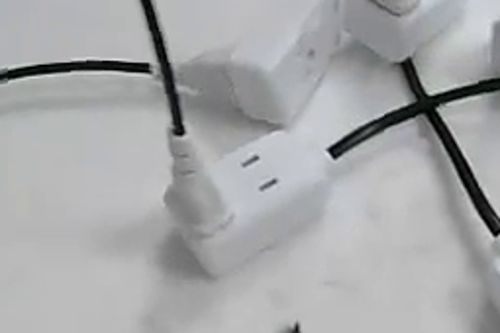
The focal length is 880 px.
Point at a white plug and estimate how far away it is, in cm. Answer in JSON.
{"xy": [271, 183], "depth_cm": 29.1}
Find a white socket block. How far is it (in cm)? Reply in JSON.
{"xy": [395, 36], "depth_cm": 32.0}
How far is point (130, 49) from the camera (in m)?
0.359
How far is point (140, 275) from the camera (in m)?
0.298
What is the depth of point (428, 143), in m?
0.318
